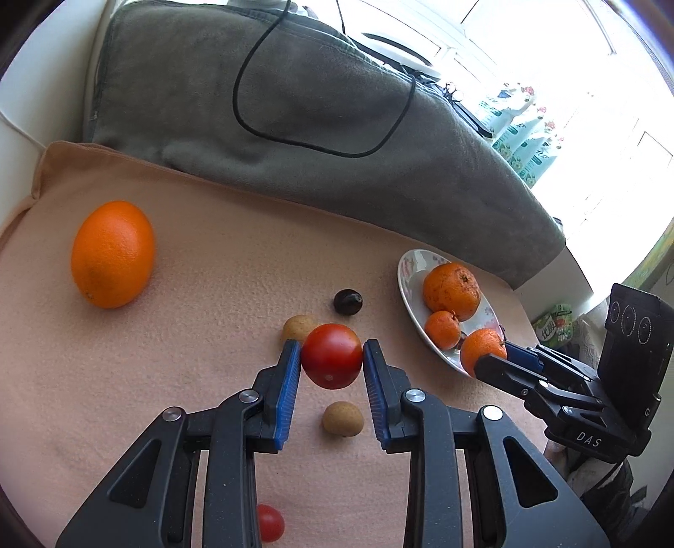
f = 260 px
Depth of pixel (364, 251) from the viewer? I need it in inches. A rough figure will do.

Approximately 12 inches.

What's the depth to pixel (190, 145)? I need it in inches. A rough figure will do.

Maybe 9 inches.

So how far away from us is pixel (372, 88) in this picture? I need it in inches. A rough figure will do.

The camera is 8 inches from pixel (372, 88).

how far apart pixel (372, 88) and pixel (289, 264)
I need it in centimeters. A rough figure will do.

Just about 19 centimeters.

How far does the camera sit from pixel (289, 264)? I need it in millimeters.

Roughly 234 millimeters.

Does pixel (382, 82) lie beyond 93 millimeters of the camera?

Yes.

